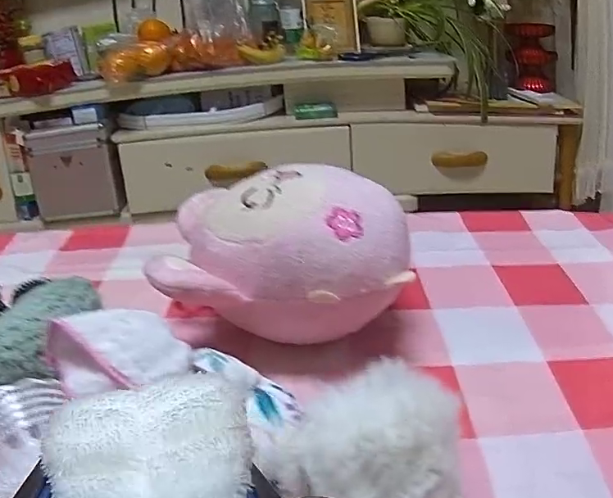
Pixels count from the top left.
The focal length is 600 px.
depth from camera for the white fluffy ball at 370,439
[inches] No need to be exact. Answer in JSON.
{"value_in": 7}
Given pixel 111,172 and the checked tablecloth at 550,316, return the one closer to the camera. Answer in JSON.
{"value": "checked tablecloth at 550,316"}
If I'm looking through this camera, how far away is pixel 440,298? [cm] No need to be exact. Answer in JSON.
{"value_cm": 34}
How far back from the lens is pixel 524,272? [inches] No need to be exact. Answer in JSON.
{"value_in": 15}
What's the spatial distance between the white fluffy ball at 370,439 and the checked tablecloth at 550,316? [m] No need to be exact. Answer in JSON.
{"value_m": 0.19}
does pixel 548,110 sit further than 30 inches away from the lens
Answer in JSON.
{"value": true}
